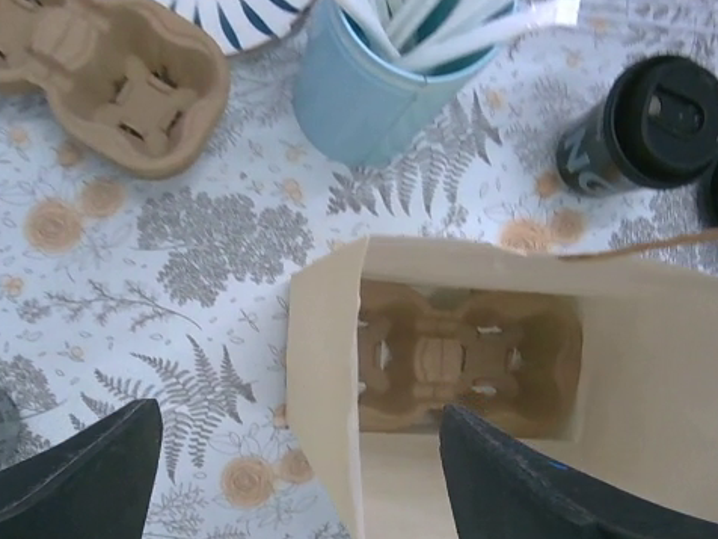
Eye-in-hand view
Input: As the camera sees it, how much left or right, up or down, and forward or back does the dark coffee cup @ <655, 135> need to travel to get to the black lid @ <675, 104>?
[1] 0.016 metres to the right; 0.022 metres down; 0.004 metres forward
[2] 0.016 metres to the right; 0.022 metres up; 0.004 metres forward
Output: 2
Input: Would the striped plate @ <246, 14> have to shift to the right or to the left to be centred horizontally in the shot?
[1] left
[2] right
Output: 2
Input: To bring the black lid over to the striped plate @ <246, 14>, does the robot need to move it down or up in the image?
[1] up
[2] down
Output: 1
